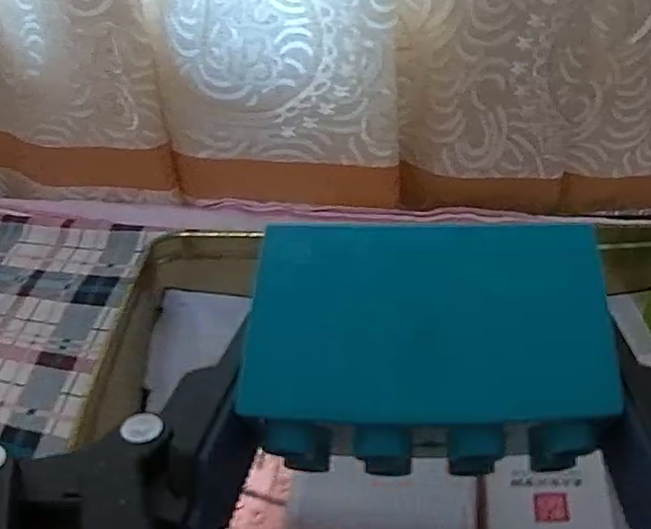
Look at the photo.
* **the teal block near (431, 318) distance from viewpoint:** 92 millimeters
* **camera-to-spot at (186, 222) distance:** 331 millimeters
* **the white box near (551, 526) range from camera:** 148 millimeters
* **sensor-to-spot at (650, 342) distance:** 238 millimeters
* **spatial distance the teal block near (431, 318) to the white box near (551, 526):** 103 millimeters
* **distance the spot at (650, 342) to the spot at (6, 301):** 331 millimeters
* **estimated depth of the spot at (94, 336):** 261 millimeters
